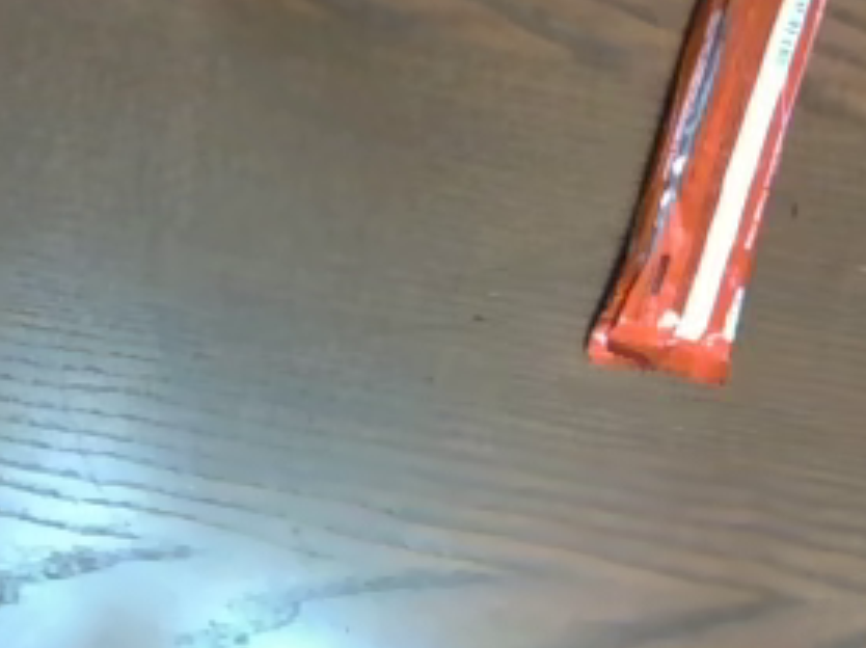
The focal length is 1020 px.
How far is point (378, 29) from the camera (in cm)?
34.0
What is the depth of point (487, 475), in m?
0.356
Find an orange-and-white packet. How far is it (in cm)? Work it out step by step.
Position in the image: (668, 322)
Endpoints: (670, 110), (781, 144)
Apparent size = √((781 − 670)² + (144 − 110)²) = 116 px
True size ≈ 3.9 cm
Distance = focal length × true size / apparent size = 1020 × 3.9 / 116 = 34.3 cm
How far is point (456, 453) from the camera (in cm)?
35.4
